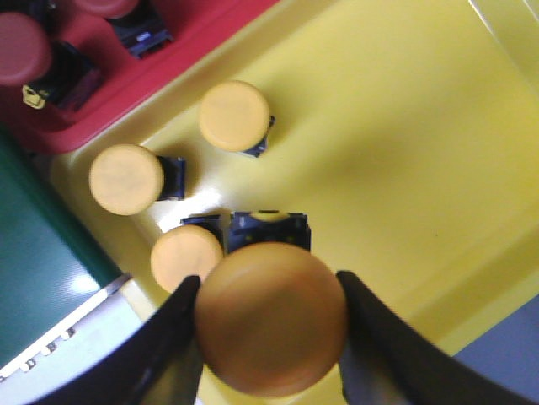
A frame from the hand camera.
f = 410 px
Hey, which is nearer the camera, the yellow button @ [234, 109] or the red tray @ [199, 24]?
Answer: The yellow button is nearer.
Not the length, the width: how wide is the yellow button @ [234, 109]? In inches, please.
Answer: roughly 1.5 inches
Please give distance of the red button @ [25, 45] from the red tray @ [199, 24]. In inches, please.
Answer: Around 4.5 inches.
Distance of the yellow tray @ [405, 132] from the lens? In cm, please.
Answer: I'd estimate 29.4 centimetres.
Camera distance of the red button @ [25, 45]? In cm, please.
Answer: Estimated at 21.6 centimetres.
